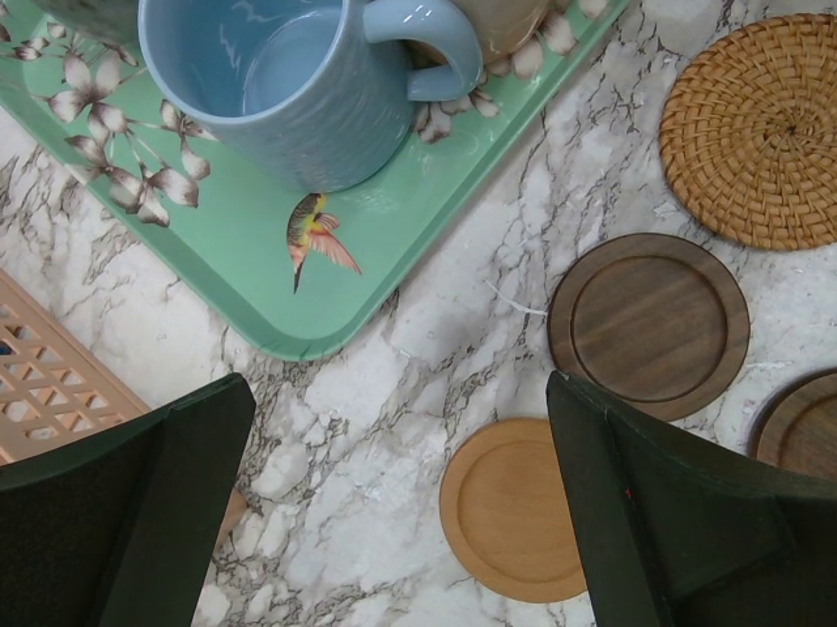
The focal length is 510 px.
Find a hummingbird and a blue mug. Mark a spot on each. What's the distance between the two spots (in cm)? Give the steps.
Hummingbird: pixel (309, 225), depth ~ 28.0 cm
Blue mug: pixel (306, 85), depth ~ 19.1 cm
Difference across the image ~ 4.1 cm
Depth difference = 28.0 - 19.1 = 8.9 cm
Total distance = sqrt(difference across the image**2 + depth difference**2) = sqrt(4.1**2 + 8.9**2) = 9.8 cm
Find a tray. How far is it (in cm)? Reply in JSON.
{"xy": [216, 216], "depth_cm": 29.2}
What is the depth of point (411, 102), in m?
0.26
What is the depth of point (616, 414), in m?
0.11
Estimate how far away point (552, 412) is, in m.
0.15
